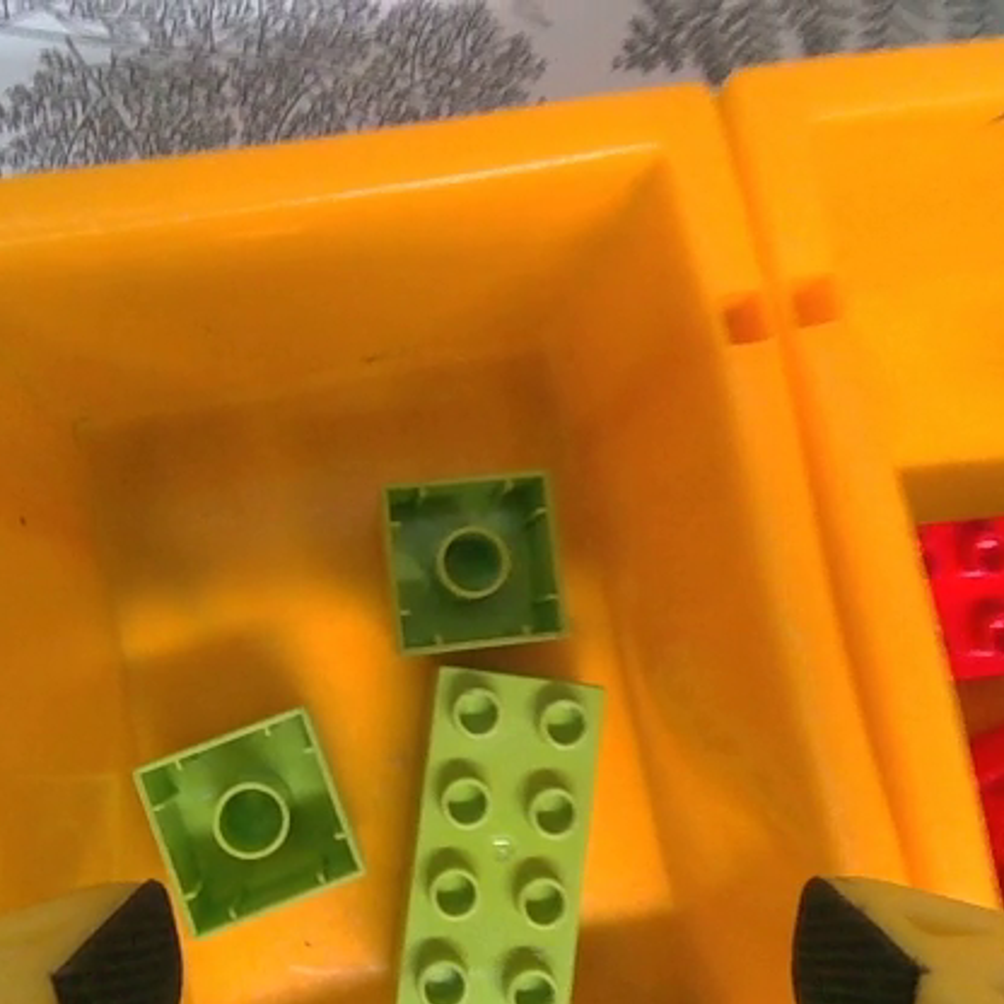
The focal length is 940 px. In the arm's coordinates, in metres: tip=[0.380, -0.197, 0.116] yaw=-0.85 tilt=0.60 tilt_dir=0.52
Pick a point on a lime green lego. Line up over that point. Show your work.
Lime green lego: pixel (488, 959)
Going straight down, the gripper lands at: (422, 830)
Error right in the picture ≈ 0.012 m
Error up in the picture ≈ -0.023 m
Picture right, in the arm's axes = (cos(yaw), sin(yaw)) = (cos(-0.85), sin(-0.85)) = (0.660, -0.751)
Picture up, in the arm's axes = (-sin(yaw), cos(yaw)) = (0.751, 0.660)
Move = error right × picture right + error up × picture up = 0.012 × (0.660, -0.751) + (-0.023) × (0.751, 0.660) = (-0.009, -0.024) m
Goal = tip + move = (0.380, -0.197) + (-0.009, -0.024) = (0.371, -0.221) m
Distance to move = √((-0.009)² + (-0.024)²) = 0.026 m
Lined up before moving (within 0.02 m)? 0.026 ≥ 0.02, so no
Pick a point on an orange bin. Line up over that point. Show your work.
Orange bin: pixel (993, 223)
Going straight down, the gripper lands at: (422, 830)
Error right in the picture ≈ 0.112 m
Error up in the picture ≈ 0.115 m
Picture right, in the arm's axes = (cos(yaw), sin(yaw)) = (cos(-0.85), sin(-0.85)) = (0.660, -0.751)
Picture up, in the arm's axes = (-sin(yaw), cos(yaw)) = (0.751, 0.660)
Move = error right × picture right + error up × picture up = 0.112 × (0.660, -0.751) + 0.115 × (0.751, 0.660) = (0.160, -0.008) m
Goal = tip + move = (0.380, -0.197) + (0.160, -0.008) = (0.540, -0.205) m
Distance to move = √(0.160² + (-0.008)²) = 0.160 m
Lined up before moving (within 0.02 m)? 0.160 ≥ 0.02, so no
